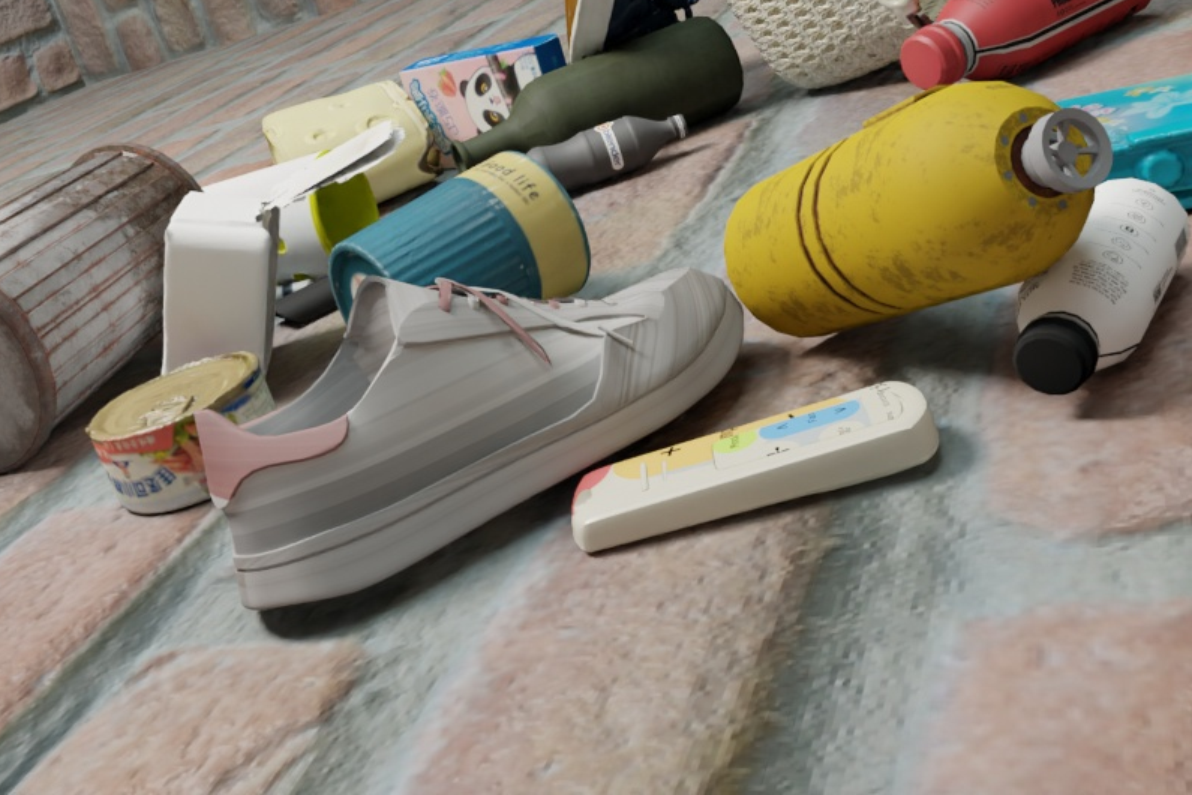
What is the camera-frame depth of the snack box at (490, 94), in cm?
106.8
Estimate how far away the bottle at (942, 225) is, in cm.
49.1
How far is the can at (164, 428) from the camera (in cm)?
65.0
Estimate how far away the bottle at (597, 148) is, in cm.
90.9
